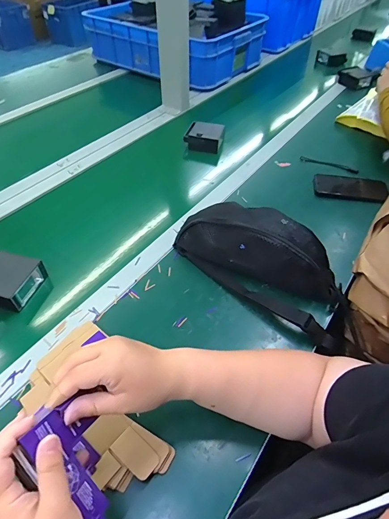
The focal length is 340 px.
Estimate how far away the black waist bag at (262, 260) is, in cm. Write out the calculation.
Edges: (189, 217), (352, 324)
True size: about 32.3 cm
Size in the image = sqrt((352 - 189)^2 + (324 - 217)^2) = 195 px
Depth = focal length * true size / size in the image = 340 * 32.3 / 195 = 56.3 cm
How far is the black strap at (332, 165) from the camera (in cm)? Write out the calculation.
Edges: (299, 157), (358, 171)
True size: about 14.9 cm
Size in the image = sqrt((358 - 299)^2 + (171 - 157)^2) = 61 px
Depth = focal length * true size / size in the image = 340 * 14.9 / 61 = 83.0 cm
